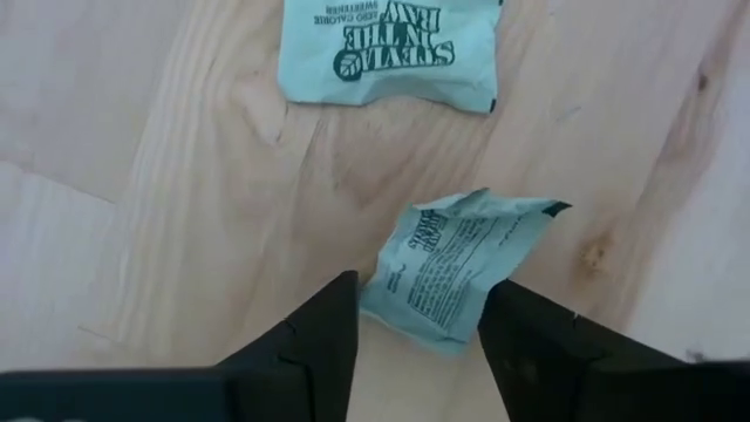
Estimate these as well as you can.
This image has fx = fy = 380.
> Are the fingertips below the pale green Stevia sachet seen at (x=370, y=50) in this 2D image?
yes
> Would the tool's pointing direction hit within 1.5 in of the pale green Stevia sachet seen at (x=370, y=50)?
no
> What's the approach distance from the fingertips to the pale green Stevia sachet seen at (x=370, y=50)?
about 17 mm
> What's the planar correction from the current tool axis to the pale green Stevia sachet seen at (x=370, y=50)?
12 mm left, 62 mm up
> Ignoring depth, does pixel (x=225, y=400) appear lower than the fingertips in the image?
yes
